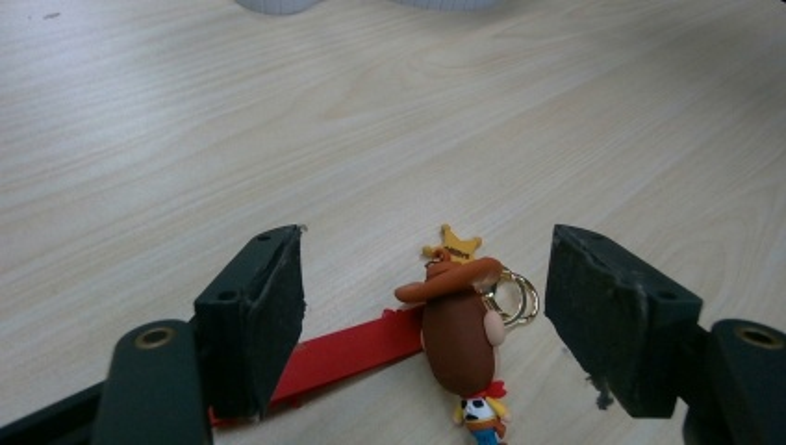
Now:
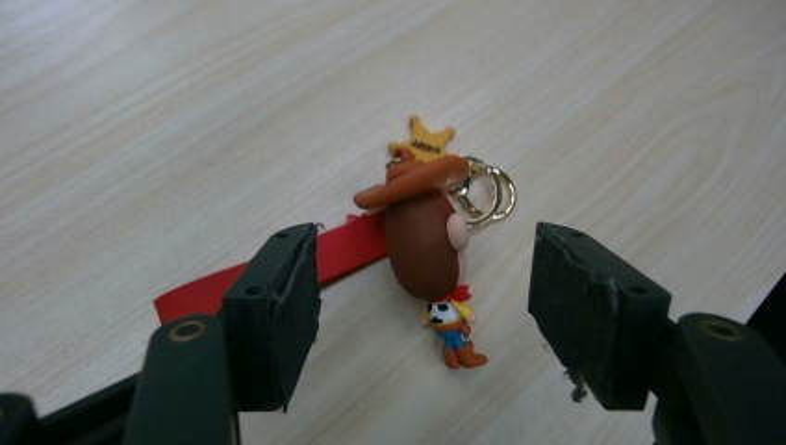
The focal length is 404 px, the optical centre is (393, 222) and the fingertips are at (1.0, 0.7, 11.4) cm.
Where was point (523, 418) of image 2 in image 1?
out of view
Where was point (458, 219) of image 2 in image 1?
[495, 316]
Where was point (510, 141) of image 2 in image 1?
[531, 253]
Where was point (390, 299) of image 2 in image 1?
[422, 395]
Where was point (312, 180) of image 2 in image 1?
[352, 275]
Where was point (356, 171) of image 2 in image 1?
[392, 270]
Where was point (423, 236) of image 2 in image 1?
[461, 329]
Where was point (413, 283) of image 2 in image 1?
[449, 376]
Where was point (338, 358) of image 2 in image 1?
out of view
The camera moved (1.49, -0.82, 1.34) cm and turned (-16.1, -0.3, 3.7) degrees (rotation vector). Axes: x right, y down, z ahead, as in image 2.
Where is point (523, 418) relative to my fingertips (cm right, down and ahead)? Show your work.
In image 1: out of view, so can't triangulate
Estimated depth ≈ 13.7 cm
Right of the camera = (x - centre x) * depth / focal length = (523 - 393) * 13.7 / 404 = 4.4 cm
Down from the camera = (y - centre y) * depth / focal length = (418 - 222) * 13.7 / 404 = 6.6 cm
Offset = (right, down, depth) - fingertips = (4.4, 6.6, 13.7) - (1.0, 0.7, 11.4) = (3.4, 5.9, 2.3) cm
Is that point where the fingertips would close? no
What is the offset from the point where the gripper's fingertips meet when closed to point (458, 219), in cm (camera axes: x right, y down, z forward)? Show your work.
In image 1: (495, 316)
Lens distortion: small
Without the rotation = (495, 316) rotated by (16.1, 0.3, -3.7) degrees = (497, 194)
Shift in x = 497 - 458 = 39 px
Pixels from centre = 497 - 393 = 104 px
Depth = (focal length * move right - pixels from centre * move ahead) / shift = (404 * 1.49 - 104 * 1.34) / 39 = (601.96 - 139.36) / 39 = 462.6 / 39 = 11.9 cm
Right of the camera = (x - centre x) * depth / focal length = (458 - 393) * 11.9 / 404 = 1.9 cm
Down from the camera = (y - centre y) * depth / focal length = (219 - 222) * 11.9 / 404 = -0.1 cm
Offset = (right, down, depth) - fingertips = (1.9, -0.1, 11.9) - (1.0, 0.7, 11.4) = (0.9, -0.8, 0.5) cm
Is that point where the fingertips would close? maybe
